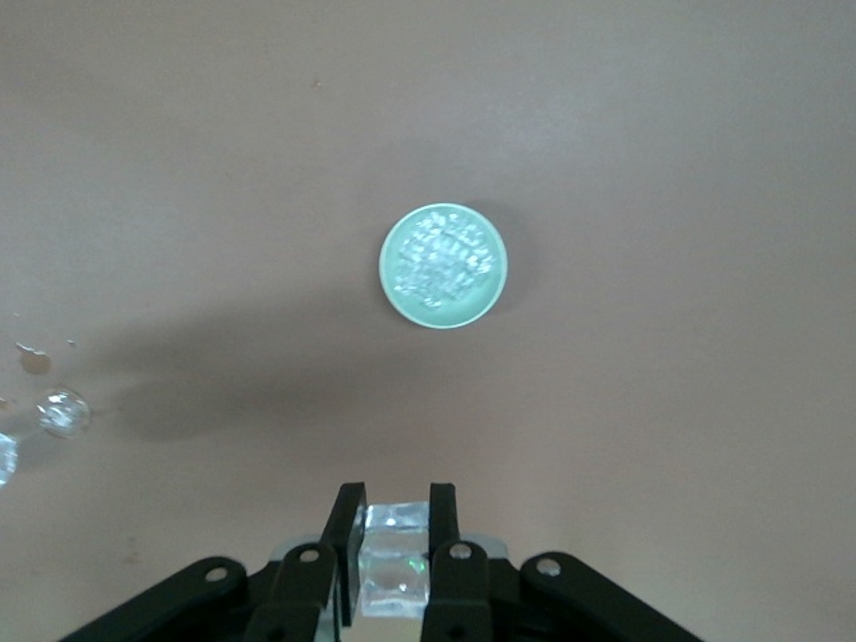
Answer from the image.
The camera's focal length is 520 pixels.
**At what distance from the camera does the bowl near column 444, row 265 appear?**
0.574 metres

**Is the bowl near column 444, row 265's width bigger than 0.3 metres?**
No

